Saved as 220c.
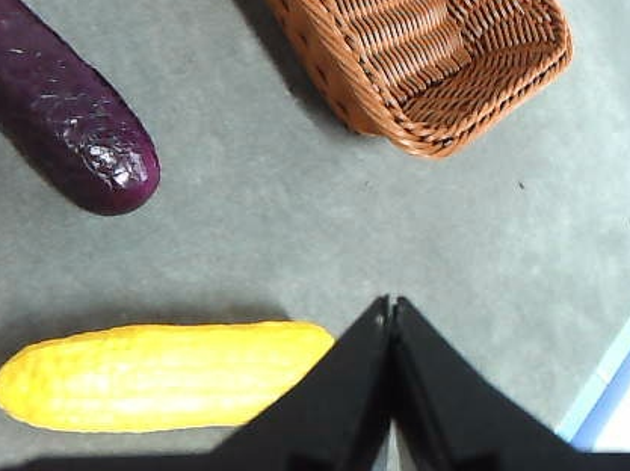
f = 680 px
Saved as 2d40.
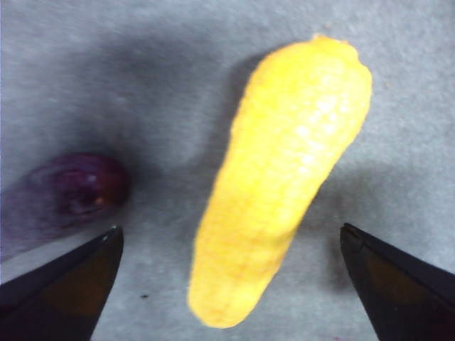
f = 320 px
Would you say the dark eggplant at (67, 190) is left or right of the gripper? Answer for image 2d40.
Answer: Left
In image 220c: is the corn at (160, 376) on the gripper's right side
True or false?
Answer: False
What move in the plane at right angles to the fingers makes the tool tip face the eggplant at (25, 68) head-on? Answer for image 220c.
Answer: Left: 13.5 centimeters, then up: 2.2 centimeters
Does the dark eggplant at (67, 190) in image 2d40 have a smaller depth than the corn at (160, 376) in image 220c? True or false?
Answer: True
